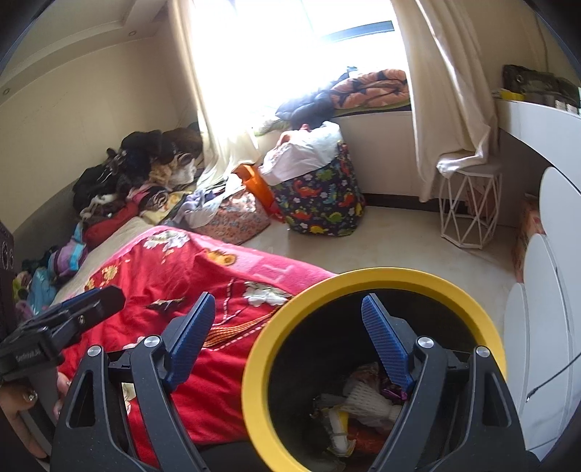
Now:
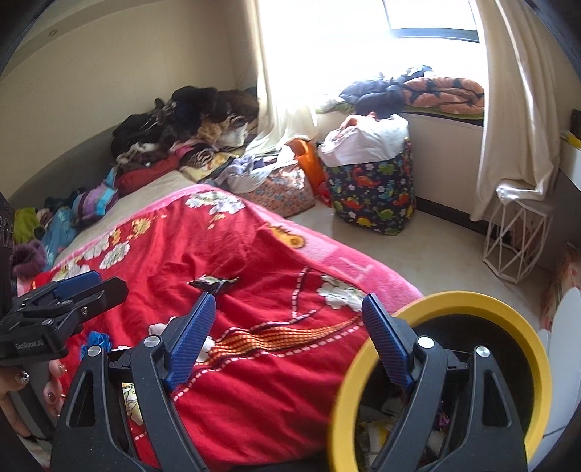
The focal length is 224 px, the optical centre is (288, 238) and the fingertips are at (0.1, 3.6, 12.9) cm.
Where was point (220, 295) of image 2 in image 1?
[170, 312]
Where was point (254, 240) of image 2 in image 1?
[193, 265]
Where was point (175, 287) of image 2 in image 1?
[139, 315]
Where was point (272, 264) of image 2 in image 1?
[208, 282]
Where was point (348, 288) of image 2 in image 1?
[266, 288]
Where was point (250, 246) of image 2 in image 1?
[191, 271]
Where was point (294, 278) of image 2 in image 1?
[225, 289]
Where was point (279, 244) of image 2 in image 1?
[211, 264]
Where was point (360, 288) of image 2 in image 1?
[278, 286]
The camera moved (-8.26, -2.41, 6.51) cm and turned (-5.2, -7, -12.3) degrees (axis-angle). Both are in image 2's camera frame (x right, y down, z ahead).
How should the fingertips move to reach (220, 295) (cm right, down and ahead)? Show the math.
Same point in image 1: (170, 312)
Lens distortion: too large to triangulate
Depth by eye ≈ 29.1 cm
Right of the camera ≈ -9.4 cm
Down from the camera ≈ 7.8 cm
Offset = (right, down, depth) − fingertips = (-9.4, 7.8, 29.1) − (0.1, 3.6, 12.9) = (-9.5, 4.2, 16.2) cm
Between the fingers? no
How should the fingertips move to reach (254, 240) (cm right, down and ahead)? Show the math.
Same point in image 1: (193, 265)
Lens distortion: too large to triangulate
Depth by eye ≈ 36.3 cm
Right of the camera = (x − centre x) × depth ÷ focal length = (254 − 288) × 36.3 ÷ 224 = -5.5 cm
Down from the camera = (y − centre y) × depth ÷ focal length = (240 − 238) × 36.3 ÷ 224 = 0.3 cm
Offset = (right, down, depth) − fingertips = (-5.5, 0.3, 36.3) − (0.1, 3.6, 12.9) = (-5.6, -3.3, 23.4) cm
Between the fingers? no
